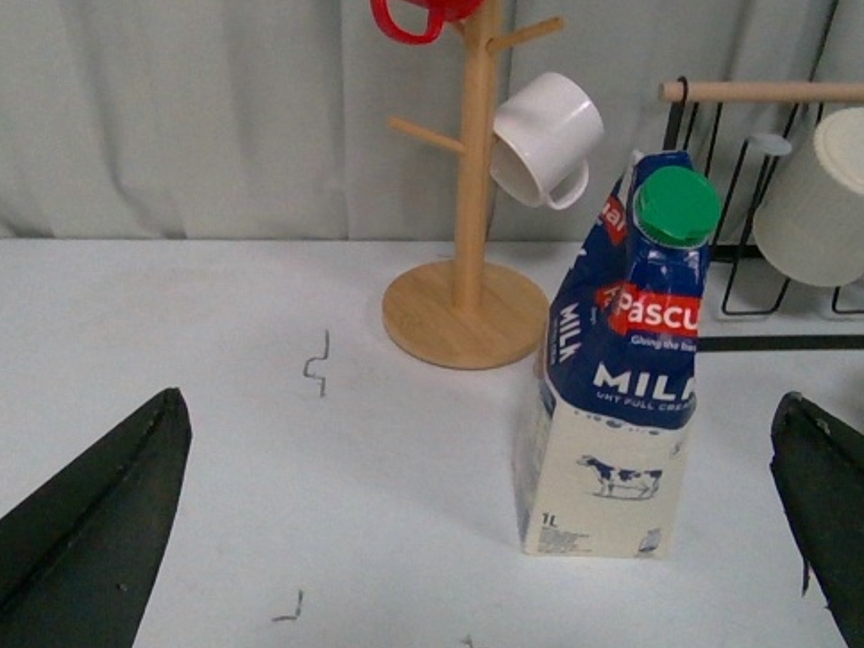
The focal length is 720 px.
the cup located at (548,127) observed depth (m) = 0.47
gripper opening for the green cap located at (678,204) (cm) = 3
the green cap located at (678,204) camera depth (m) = 0.28
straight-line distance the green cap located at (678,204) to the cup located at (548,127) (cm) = 20
